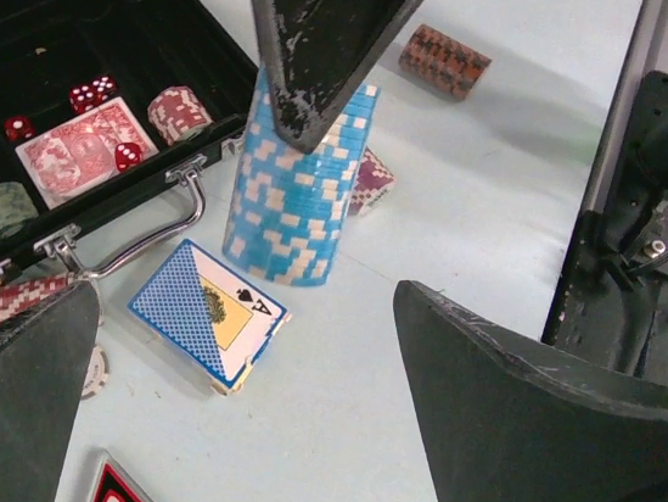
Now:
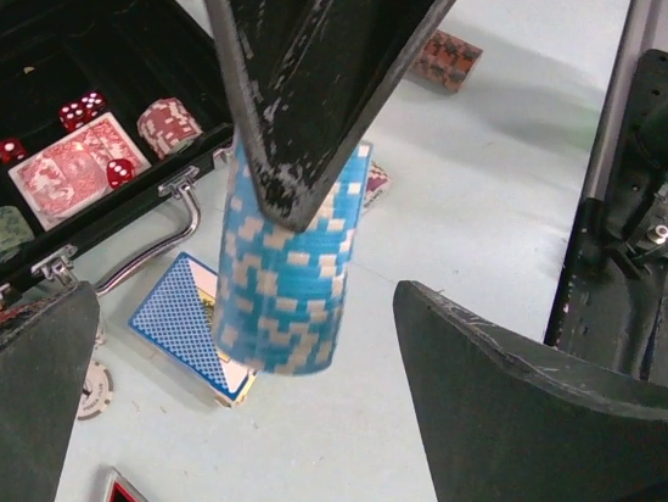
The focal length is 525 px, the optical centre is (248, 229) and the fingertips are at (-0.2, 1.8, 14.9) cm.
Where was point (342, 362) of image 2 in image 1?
[340, 357]
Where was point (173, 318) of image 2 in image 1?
[173, 303]
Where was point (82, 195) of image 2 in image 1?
[88, 176]
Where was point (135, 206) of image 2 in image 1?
[141, 190]
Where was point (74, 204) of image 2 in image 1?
[80, 184]
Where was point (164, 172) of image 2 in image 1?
[172, 158]
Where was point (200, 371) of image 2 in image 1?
[197, 357]
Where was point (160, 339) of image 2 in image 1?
[159, 323]
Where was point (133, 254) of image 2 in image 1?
[136, 238]
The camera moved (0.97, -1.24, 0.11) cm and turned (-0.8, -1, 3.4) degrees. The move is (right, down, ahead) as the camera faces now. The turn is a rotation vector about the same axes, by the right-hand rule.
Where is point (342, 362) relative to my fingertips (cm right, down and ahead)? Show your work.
In image 1: (340, 357)
Lens distortion: small
With the camera's turn undone = (340, 357) rotated by (0.8, 1, -3.4) degrees = (356, 344)
Disparity in y = 344 - 362 = -18 px
Pixels from centre = 344 - 229 = 115 px
Depth = (focal length * move down - pixels from centre * move ahead) / disparity = (525 * (-1.24) - 115 * 0.11) / (-18) = (-651 - 12.65) / (-18) = -663.65 / (-18) = 36.9 cm
Right of the camera = (x - centre x) * depth / focal length = (342 - 248) * 36.9 / 525 = 6.6 cm
Down from the camera = (y - centre y) * depth / focal length = (362 - 229) * 36.9 / 525 = 9.3 cm
From the fingertips = (right, down, depth) - fingertips = (6.6, 9.3, 36.9) - (-0.2, 1.8, 14.9) = (6.8, 7.5, 22.0) cm
Would the fingertips close on that exact spot? no
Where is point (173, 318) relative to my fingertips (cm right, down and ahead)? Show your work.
In image 1: (173, 303)
Lens distortion: small
With the camera's turn undone = (173, 303) rotated by (0.8, 1, -3.4) degrees = (187, 299)
Disparity in y = 299 - 318 = -19 px
Pixels from centre = 299 - 229 = 70 px
Depth = (focal length * move down - pixels from centre * move ahead) / disparity = (525 * (-1.24) - 70 * 0.11) / (-19) = (-651 - 7.7) / (-19) = -658.7 / (-19) = 34.7 cm
Right of the camera = (x - centre x) * depth / focal length = (173 - 248) * 34.7 / 525 = -5.0 cm
Down from the camera = (y - centre y) * depth / focal length = (318 - 229) * 34.7 / 525 = 5.9 cm
From the fingertips = (right, down, depth) - fingertips = (-5.0, 5.9, 34.7) - (-0.2, 1.8, 14.9) = (-4.8, 4.1, 19.8) cm
Would the fingertips close on that exact spot? no
